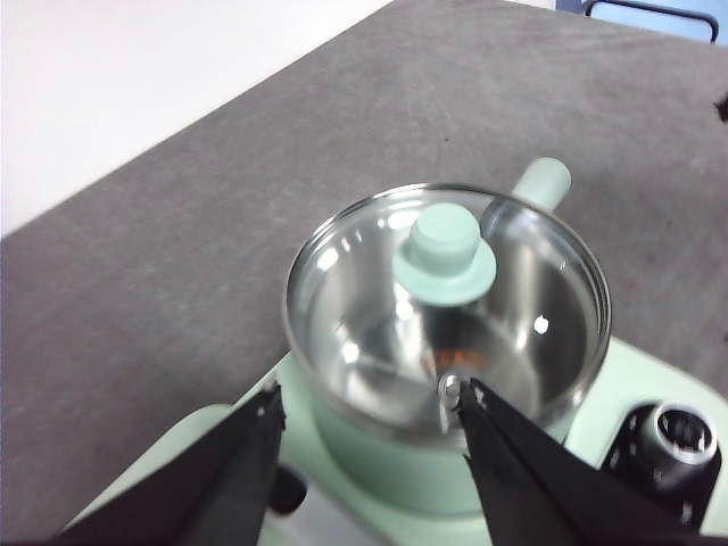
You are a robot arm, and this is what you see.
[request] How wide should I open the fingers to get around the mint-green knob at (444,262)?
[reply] Roughly 0.044 meters.
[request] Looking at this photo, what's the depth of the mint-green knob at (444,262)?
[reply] Roughly 0.227 meters.
